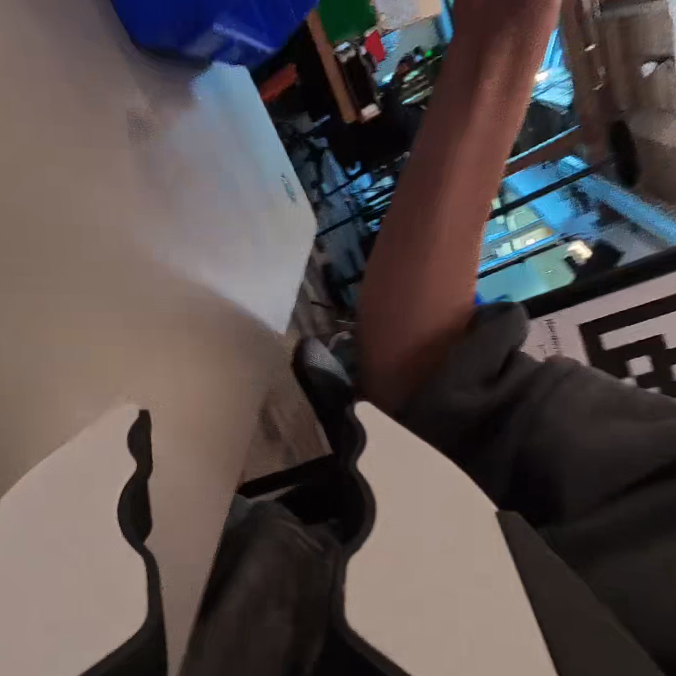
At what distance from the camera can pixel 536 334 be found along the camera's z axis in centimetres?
69.8

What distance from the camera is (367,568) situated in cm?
7.6

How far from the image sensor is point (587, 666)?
2.56 inches

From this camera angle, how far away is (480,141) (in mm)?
391

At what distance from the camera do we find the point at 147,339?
0.771 ft

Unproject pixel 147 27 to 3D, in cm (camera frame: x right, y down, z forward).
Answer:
(-12.0, -18.0, 35.6)

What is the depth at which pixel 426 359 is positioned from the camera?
16.93 inches

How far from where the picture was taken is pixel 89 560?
71 mm

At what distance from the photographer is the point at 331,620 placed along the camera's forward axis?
6.7cm

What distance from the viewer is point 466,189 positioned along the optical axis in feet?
1.304
